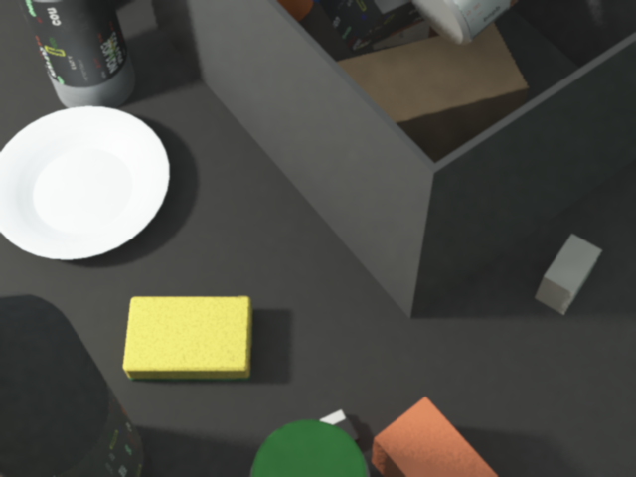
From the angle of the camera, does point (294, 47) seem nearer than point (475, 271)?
Yes

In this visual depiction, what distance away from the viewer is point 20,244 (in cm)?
78.7

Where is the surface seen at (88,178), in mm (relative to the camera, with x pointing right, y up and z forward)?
(-207, 54, 838)

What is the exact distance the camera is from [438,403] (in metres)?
0.73

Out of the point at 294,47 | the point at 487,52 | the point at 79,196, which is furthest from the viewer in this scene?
the point at 79,196

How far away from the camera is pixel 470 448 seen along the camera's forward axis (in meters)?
0.65

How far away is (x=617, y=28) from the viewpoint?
2.673 ft

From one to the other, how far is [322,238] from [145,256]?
15.4 centimetres

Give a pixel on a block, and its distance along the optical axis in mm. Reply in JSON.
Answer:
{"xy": [567, 273], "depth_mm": 742}

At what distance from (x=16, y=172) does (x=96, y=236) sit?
10.2cm

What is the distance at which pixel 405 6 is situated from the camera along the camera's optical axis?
74.2 centimetres

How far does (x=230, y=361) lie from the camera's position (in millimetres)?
725

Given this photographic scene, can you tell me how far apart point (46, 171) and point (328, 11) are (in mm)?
293

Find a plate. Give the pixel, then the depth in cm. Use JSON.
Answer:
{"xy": [80, 182], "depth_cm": 83.6}

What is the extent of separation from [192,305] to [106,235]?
112 millimetres

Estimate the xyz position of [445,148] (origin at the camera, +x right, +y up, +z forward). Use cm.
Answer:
(11.0, 7.7, 79.8)

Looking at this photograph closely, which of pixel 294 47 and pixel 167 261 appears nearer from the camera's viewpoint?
pixel 294 47

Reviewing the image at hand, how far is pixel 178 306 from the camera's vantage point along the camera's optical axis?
2.457 ft

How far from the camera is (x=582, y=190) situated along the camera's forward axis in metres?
0.81
